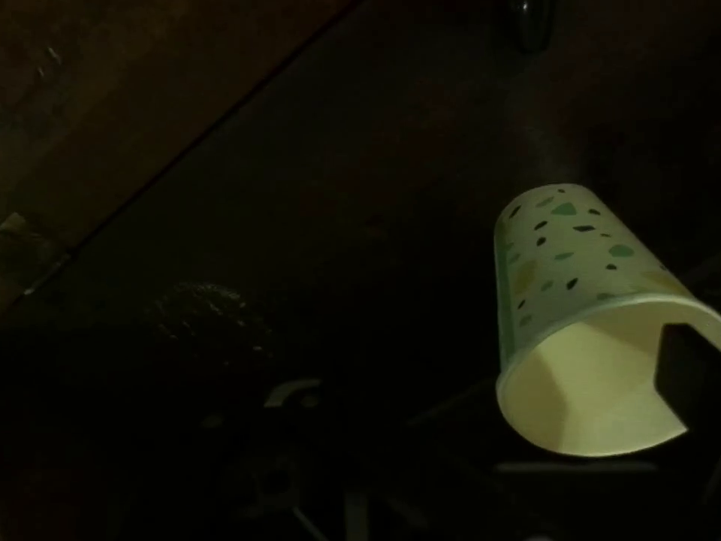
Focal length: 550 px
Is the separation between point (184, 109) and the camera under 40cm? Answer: Yep.
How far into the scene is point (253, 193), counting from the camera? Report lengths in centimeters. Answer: Approximately 28.0cm.
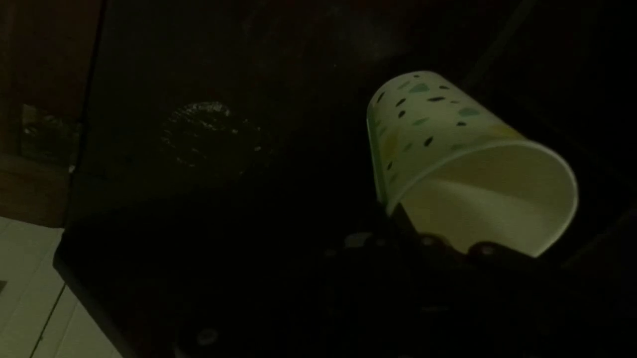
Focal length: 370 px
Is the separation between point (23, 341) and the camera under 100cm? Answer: Yep.
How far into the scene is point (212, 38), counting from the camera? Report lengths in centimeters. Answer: Approximately 21.5cm.
